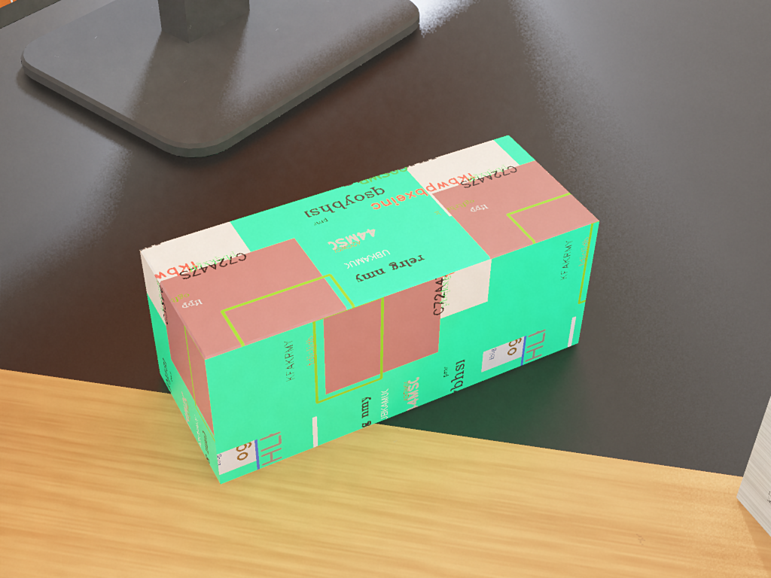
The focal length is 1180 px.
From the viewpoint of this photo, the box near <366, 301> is 0.470 m away.
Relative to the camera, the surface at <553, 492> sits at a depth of 0.495 m.
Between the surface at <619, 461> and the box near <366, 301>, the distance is 0.134 m.
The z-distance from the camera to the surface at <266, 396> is 0.475 m.
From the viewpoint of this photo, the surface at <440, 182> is 0.528 m away.
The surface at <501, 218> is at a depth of 0.510 m.
